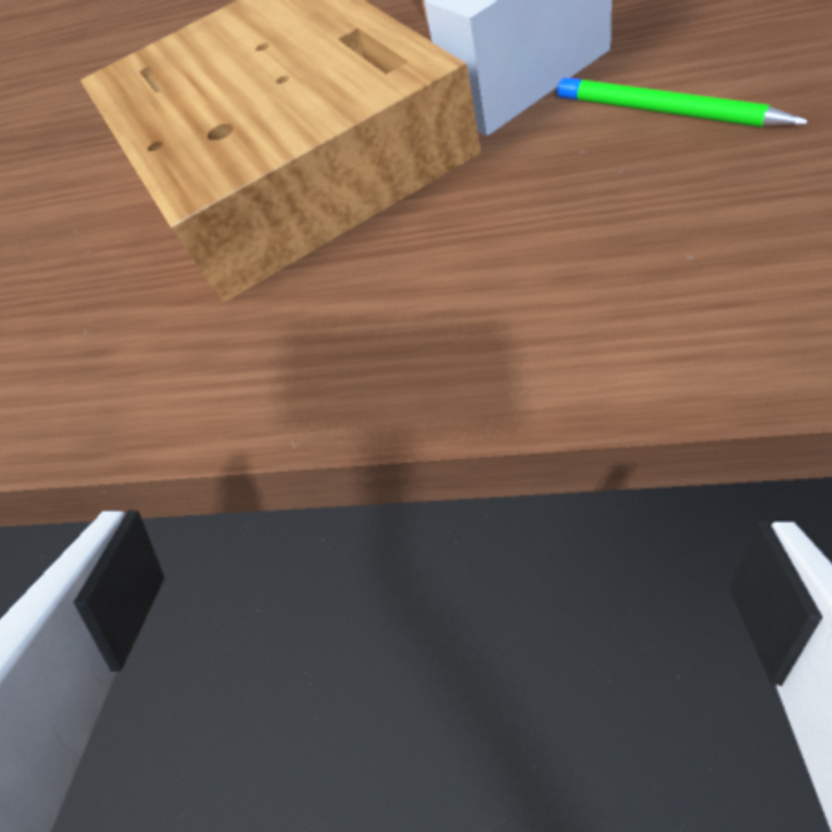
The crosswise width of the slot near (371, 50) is 1.0 cm.
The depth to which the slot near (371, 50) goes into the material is 1.1 cm.
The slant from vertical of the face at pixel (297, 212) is 0°.
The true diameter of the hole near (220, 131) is 1.0 cm.
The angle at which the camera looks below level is 53°.
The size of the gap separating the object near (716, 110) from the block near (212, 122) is 4.2 cm.
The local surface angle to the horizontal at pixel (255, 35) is 1°.
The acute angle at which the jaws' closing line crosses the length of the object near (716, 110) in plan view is 31°.
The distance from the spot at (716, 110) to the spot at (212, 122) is 18.8 cm.
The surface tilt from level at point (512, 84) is 90°.
